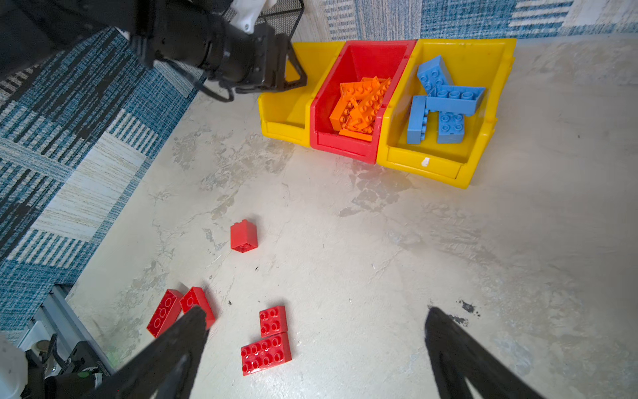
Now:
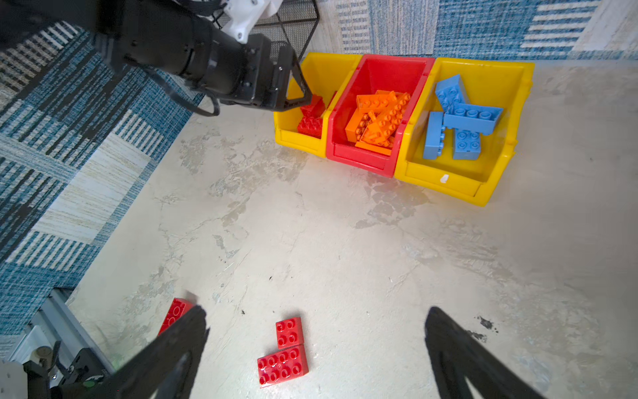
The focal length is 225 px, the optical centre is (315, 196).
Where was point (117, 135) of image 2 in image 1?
[111, 134]
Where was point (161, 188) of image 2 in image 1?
[155, 185]
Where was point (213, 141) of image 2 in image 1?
[205, 137]
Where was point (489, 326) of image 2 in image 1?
[471, 310]
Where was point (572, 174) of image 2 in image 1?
[559, 152]
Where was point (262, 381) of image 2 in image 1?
[245, 369]
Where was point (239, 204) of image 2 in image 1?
[228, 197]
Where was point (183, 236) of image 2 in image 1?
[174, 231]
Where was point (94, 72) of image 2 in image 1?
[86, 73]
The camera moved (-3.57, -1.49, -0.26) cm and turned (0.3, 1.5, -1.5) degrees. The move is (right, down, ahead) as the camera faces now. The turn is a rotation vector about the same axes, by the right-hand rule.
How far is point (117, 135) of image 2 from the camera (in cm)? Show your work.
Match in image 1: (111, 134)
Lens distortion: small
Without the rotation = (111, 134) rotated by (-0.3, -1.5, 1.5) degrees = (102, 128)
Shift in x = 102 - 117 = -15 px
Pixels from centre = 102 - 315 = -213 px
Depth = (focal length × move right - pixels from centre × move ahead) / shift = (225 × (-3.57) - (-213) × (-0.26)) / (-15) = (-803.25 - 55.38) / (-15) = -858.63 / (-15) = 57.2 cm
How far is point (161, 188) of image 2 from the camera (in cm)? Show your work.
Match in image 1: (155, 185)
Lens distortion: small
Without the rotation = (155, 185) rotated by (-0.3, -1.5, 1.5) degrees = (146, 182)
Shift in x = 146 - 161 = -15 px
Pixels from centre = 146 - 315 = -169 px
Depth = (focal length × move right - pixels from centre × move ahead) / shift = (225 × (-3.57) - (-169) × (-0.26)) / (-15) = (-803.25 - 43.94) / (-15) = -847.19 / (-15) = 56.5 cm
